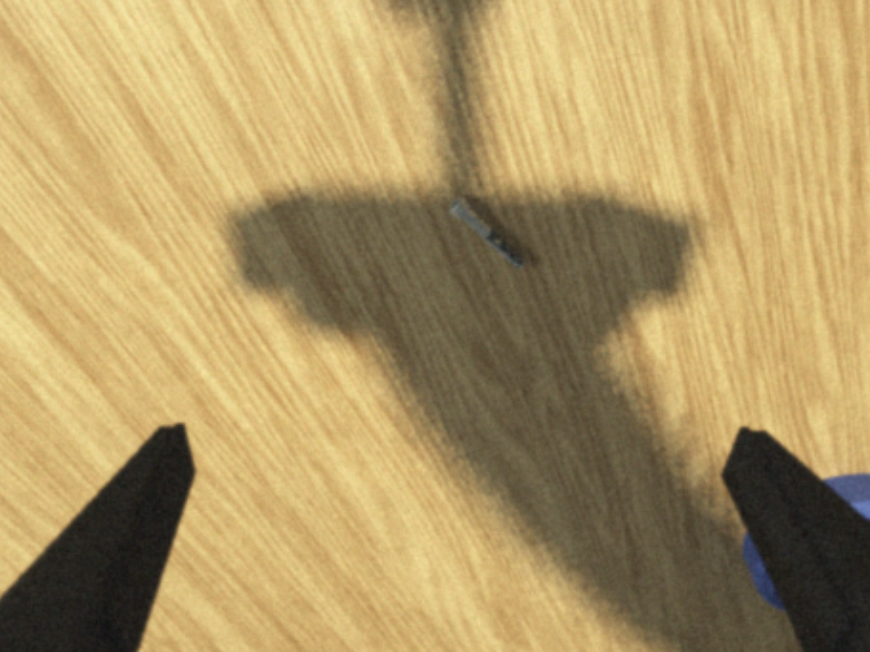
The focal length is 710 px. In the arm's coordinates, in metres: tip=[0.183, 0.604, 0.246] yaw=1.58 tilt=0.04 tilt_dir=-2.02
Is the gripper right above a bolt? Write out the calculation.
Bolt: at (484, 230)
Spot straight below the gripper: (446, 134)
Error right in the image ~ 0.016 m
Error up in the image ~ -0.034 m
Image right, in the arm's axes = (cos(yaw), sin(yaw)) = (cos(1.58), sin(1.58)) = (-0.009, 1.000)
Image up, in the arm's axes = (-sin(yaw), cos(yaw)) = (-1.000, -0.009)
Move = error right * image right + error up * image up = 0.016 * (-0.009, 1.000) + (-0.034) * (-1.000, -0.009) = (0.034, 0.016) m
New position = tip + move = (0.183, 0.604) + (0.034, 0.016) = (0.217, 0.620) m
Length of the move = sqrt(0.034**2 + 0.016**2) = 0.038 m
Lined up (within 0.02 m)? 0.038 >= 0.02, so no
